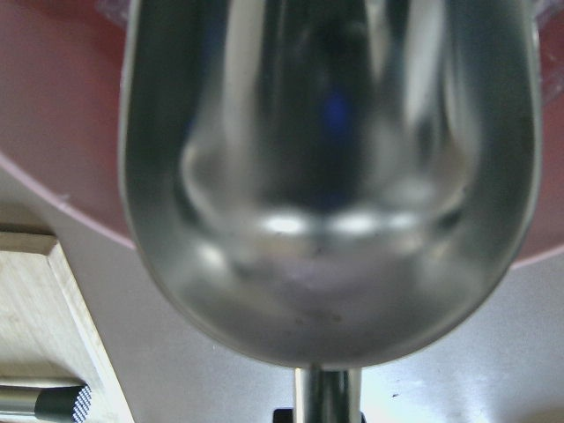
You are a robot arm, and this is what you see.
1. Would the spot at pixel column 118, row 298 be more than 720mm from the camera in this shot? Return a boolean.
False
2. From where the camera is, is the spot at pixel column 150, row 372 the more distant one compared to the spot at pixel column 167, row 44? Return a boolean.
True
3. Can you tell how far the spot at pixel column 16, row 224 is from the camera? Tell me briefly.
Looks like 247mm.
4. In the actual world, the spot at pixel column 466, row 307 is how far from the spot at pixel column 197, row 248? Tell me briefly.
About 70mm apart.
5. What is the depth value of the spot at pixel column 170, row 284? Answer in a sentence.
It's 96mm away.
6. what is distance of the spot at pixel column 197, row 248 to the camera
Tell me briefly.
About 99mm.
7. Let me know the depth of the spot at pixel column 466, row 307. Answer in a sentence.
The spot at pixel column 466, row 307 sits about 105mm away.
